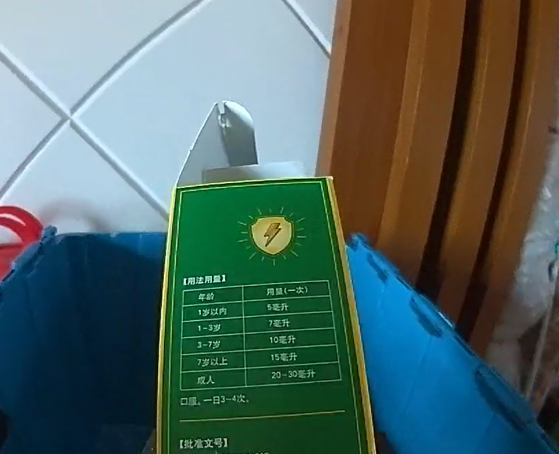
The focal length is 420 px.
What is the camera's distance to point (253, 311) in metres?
0.11

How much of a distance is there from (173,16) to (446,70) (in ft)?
1.50

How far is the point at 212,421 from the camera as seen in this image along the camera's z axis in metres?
0.09

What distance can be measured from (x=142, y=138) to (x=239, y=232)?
24.70 inches

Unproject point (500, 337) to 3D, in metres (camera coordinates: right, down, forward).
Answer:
(0.538, 0.241, 0.899)

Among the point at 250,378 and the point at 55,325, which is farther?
the point at 55,325

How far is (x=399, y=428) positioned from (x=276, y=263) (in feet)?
0.99

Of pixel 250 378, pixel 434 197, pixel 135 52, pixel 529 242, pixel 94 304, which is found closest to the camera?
pixel 250 378

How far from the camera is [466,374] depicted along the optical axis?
27.5 centimetres

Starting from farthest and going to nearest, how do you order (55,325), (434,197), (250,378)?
(434,197) > (55,325) > (250,378)

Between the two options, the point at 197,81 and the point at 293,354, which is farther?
the point at 197,81

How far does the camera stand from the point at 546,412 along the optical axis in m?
1.01

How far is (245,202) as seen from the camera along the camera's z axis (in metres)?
0.13

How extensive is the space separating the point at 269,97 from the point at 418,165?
28.1 centimetres

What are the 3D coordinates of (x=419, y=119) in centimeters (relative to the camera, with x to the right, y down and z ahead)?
(22.9, -18.7, 66.7)

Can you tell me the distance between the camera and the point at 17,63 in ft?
1.90

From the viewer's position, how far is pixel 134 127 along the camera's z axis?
0.68 metres

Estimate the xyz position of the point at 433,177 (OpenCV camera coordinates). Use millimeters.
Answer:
(267, -95, 708)

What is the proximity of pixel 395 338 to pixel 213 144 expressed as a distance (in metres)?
0.30

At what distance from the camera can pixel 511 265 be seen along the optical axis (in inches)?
33.01

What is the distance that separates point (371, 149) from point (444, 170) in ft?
0.51

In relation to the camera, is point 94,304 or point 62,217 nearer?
point 94,304

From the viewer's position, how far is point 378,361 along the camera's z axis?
406 millimetres
